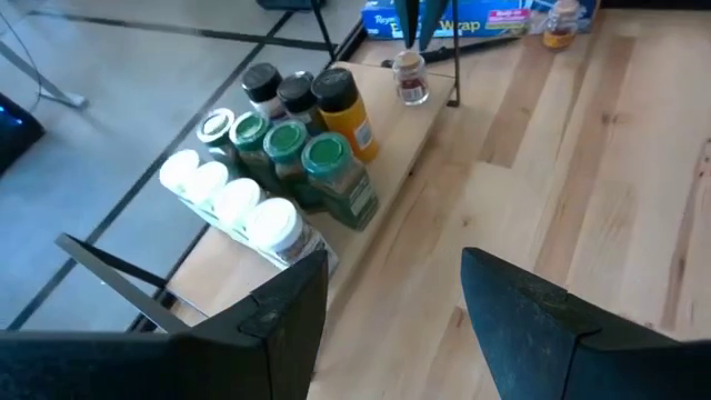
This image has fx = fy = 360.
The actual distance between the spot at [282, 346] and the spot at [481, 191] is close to 397 mm.
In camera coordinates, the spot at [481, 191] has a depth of 426 mm.
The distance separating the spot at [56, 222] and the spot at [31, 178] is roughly 549 mm.
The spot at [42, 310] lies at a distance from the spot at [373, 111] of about 1918 mm.
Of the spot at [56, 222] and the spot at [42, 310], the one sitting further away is the spot at [56, 222].
